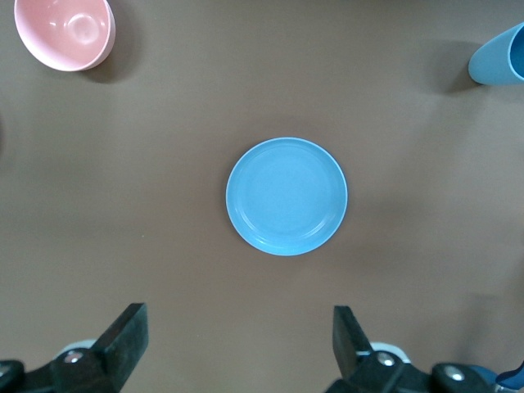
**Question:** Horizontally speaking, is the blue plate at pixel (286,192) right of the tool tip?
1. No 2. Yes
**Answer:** 2. Yes

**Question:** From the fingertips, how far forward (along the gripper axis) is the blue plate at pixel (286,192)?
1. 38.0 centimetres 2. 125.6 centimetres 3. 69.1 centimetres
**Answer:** 1. 38.0 centimetres

